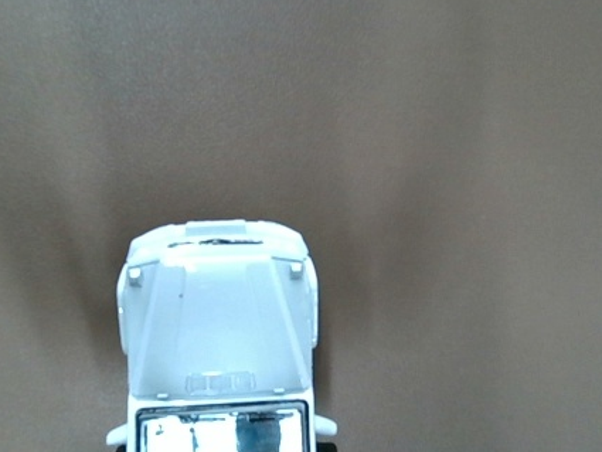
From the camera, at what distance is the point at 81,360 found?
0.155m

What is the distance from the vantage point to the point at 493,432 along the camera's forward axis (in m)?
0.183

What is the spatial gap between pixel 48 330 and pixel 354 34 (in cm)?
11.9

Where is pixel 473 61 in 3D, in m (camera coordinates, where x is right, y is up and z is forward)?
(0.048, 0.046, 0.160)

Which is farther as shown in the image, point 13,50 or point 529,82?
point 529,82

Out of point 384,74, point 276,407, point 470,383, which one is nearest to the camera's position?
point 276,407

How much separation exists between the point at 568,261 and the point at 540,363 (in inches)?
1.36

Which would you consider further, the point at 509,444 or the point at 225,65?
the point at 509,444

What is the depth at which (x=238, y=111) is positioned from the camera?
0.151m

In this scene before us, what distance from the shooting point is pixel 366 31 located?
0.503 feet

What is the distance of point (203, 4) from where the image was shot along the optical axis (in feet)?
0.475

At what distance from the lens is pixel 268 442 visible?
13.2 cm

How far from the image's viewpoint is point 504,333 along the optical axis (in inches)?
6.98

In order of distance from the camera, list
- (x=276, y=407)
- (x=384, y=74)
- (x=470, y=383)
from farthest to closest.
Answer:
(x=470, y=383) → (x=384, y=74) → (x=276, y=407)

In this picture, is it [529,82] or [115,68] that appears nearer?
[115,68]

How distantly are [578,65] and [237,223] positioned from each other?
0.354 feet

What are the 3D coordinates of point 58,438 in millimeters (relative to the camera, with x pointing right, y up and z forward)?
(-74, -65, 158)

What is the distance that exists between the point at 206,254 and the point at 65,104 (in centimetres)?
5.5

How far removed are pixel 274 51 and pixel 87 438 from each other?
0.126 metres

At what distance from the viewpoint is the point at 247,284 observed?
0.448 ft

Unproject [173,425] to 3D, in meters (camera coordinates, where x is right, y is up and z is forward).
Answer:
(-0.032, -0.049, 0.131)

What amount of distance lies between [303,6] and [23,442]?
150mm

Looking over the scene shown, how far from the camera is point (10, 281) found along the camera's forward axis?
148 millimetres
